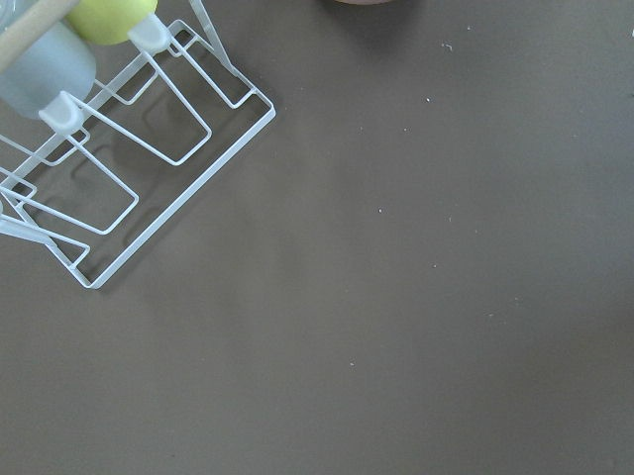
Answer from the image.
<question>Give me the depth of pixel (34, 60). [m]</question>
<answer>Maybe 0.298 m.</answer>
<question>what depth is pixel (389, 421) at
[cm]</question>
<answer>37.1 cm or so.</answer>
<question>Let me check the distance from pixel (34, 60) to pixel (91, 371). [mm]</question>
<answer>Close to 248 mm.</answer>
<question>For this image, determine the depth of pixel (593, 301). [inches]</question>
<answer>14.8 in.</answer>
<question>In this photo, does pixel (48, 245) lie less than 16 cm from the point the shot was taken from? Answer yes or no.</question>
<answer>no</answer>
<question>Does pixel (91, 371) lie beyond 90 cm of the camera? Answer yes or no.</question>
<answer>no</answer>
